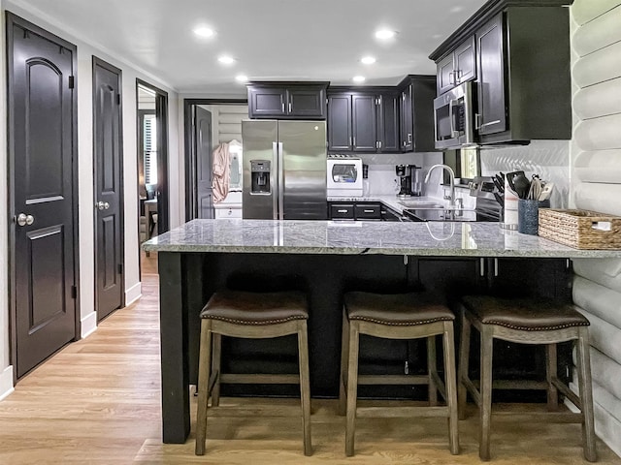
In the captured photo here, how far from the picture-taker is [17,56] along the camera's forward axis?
9.98 feet

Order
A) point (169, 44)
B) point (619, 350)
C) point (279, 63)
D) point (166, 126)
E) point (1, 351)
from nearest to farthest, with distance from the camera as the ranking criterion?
point (619, 350)
point (1, 351)
point (169, 44)
point (279, 63)
point (166, 126)

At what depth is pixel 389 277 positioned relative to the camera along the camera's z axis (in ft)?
8.55

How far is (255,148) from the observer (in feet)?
19.1

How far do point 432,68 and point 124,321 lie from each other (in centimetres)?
357

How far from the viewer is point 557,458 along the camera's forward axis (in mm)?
2191

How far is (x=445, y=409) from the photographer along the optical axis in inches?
84.6

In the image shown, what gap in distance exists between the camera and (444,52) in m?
4.11

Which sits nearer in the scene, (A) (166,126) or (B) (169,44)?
(B) (169,44)

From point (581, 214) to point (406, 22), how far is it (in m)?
1.90

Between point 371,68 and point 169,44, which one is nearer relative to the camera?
point 169,44

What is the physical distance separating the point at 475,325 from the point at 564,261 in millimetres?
729

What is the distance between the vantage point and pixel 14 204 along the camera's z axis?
9.85 ft

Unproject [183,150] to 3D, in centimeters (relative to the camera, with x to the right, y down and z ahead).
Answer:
(-153, -99, 637)

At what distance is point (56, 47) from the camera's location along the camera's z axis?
3506mm

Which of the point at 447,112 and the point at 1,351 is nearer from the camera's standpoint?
the point at 1,351

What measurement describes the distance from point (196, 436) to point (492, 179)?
2762 mm

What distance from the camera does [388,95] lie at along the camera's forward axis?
6.12 metres

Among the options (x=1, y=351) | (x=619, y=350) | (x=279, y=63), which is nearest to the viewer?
(x=619, y=350)

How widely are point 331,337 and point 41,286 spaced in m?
1.94

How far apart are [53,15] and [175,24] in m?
0.75

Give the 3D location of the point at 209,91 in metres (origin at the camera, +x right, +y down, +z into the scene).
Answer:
(-1.21, -1.68, 6.27)

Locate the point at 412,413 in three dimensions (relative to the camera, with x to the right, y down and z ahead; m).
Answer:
(0.41, 0.72, 2.11)
